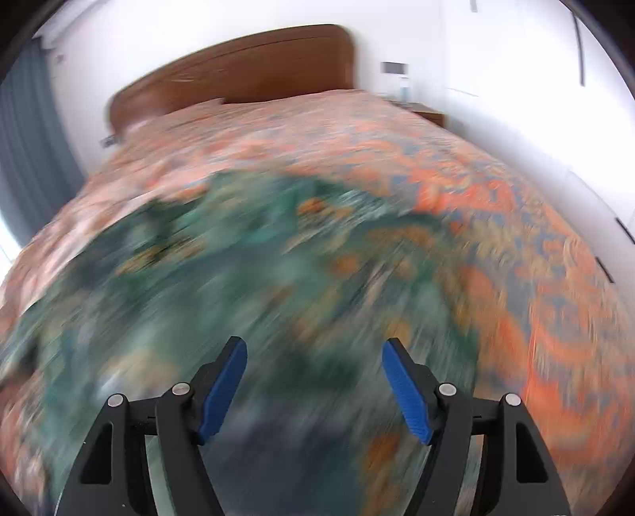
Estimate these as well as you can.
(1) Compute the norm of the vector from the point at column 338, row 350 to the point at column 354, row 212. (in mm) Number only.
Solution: 138
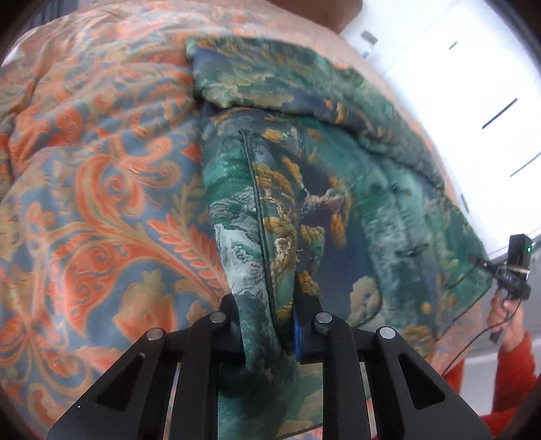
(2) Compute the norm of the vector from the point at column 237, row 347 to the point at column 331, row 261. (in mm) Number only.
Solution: 109
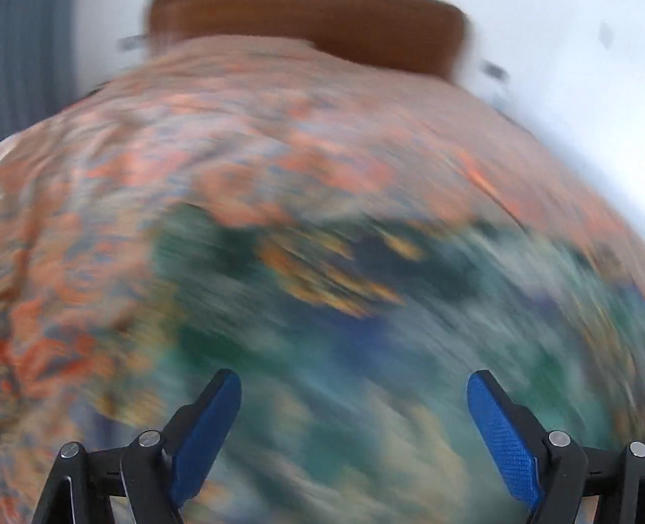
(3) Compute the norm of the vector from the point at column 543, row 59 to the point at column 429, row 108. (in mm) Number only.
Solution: 1693
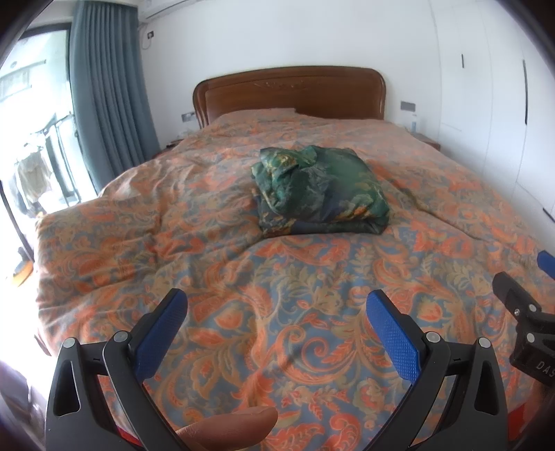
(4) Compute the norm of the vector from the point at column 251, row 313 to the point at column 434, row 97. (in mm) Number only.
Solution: 2684
